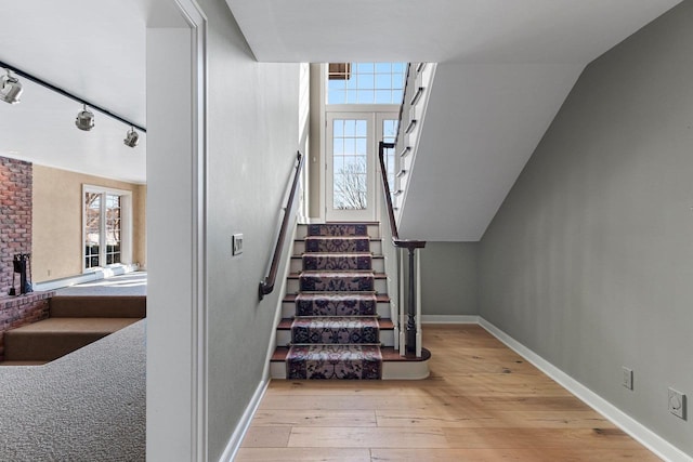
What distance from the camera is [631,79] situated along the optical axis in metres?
2.00

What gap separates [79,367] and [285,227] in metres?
2.05

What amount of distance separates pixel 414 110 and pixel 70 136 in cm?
396

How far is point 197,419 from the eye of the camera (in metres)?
1.41

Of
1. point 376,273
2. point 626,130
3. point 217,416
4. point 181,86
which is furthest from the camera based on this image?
point 376,273

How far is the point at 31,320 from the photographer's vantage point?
16.4 ft

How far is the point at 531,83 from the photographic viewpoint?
2451mm

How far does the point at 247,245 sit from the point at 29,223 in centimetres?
537

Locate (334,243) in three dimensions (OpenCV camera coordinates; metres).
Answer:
(-0.14, 0.15, 4.07)

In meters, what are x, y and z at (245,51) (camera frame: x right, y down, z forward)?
(-0.58, -1.02, 2.05)

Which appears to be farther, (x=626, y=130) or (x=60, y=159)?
(x=60, y=159)

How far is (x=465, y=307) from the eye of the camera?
4.31 metres

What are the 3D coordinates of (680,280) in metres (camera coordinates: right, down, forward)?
(1.60, 0.24, 1.73)

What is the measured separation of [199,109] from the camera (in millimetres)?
1408

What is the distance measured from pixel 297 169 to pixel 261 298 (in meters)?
1.88

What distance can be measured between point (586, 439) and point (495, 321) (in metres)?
1.88

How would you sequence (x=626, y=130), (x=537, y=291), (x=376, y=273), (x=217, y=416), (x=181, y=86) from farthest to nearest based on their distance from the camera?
1. (x=376, y=273)
2. (x=537, y=291)
3. (x=626, y=130)
4. (x=217, y=416)
5. (x=181, y=86)

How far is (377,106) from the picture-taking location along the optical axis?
545 centimetres

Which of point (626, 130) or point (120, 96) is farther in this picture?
point (120, 96)

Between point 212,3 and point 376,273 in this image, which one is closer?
point 212,3

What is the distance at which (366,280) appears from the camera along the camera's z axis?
3537 millimetres

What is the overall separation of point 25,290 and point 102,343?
2629 millimetres

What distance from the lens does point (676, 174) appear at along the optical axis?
1749 millimetres
